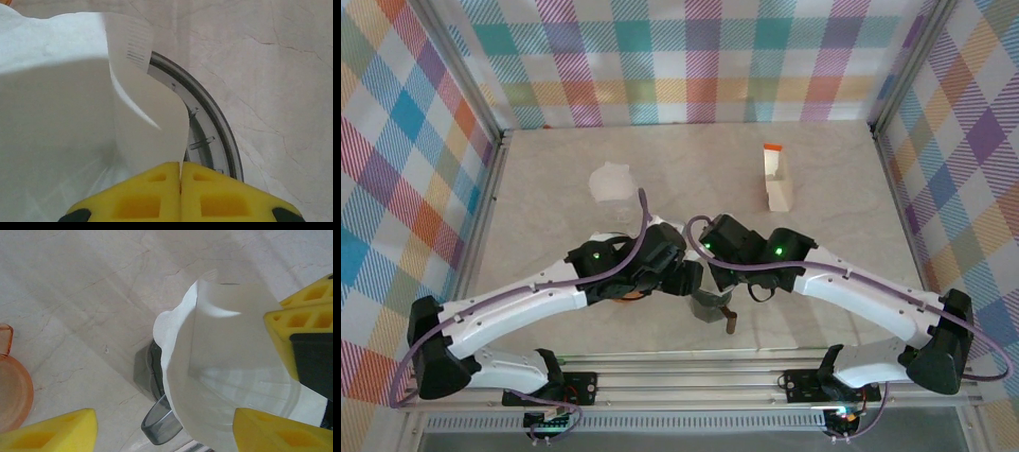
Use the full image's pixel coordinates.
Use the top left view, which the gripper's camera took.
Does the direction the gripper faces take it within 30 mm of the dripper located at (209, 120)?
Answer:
yes
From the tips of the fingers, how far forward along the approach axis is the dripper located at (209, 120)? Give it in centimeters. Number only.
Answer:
1.5
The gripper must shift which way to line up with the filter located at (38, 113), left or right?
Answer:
left
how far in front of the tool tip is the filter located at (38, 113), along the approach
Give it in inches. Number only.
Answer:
1.0
